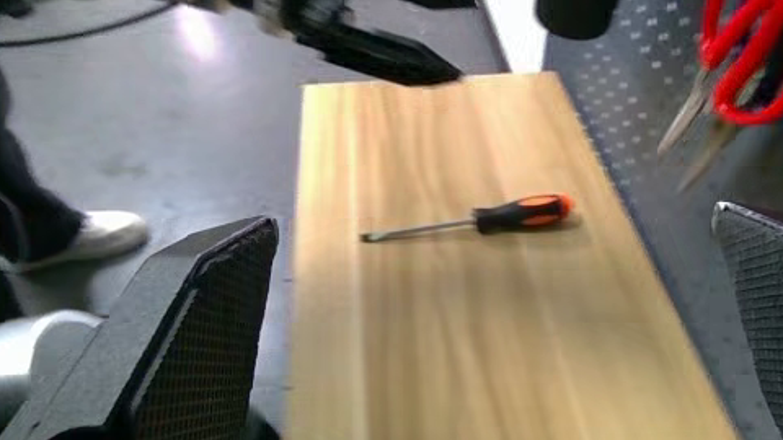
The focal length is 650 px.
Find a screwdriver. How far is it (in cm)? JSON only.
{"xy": [537, 209], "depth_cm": 54.9}
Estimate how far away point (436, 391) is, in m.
0.435
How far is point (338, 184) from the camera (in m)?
0.597
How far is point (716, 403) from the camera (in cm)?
43.1
